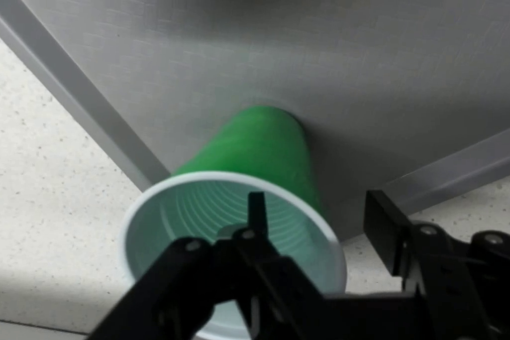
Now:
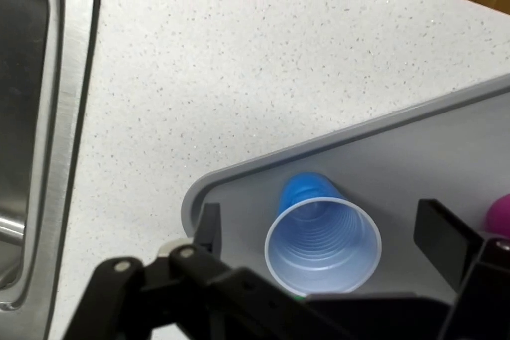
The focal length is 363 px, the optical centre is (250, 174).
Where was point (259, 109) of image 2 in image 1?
out of view
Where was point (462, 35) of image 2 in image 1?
out of view
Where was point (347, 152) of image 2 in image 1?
out of view
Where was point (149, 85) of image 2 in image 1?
out of view
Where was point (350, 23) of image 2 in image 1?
out of view
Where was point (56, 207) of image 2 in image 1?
out of view
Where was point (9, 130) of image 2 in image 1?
out of view
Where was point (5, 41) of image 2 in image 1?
out of view
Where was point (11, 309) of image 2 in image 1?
out of view
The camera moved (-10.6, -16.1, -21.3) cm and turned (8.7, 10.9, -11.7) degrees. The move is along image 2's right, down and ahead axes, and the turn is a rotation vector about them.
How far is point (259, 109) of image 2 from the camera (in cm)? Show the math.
Same point in image 1: out of view, so can't triangulate
Depth by eye ≈ 37.8 cm
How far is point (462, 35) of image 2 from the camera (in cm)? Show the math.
Same point in image 1: out of view, so can't triangulate
Depth by eye ≈ 34.3 cm
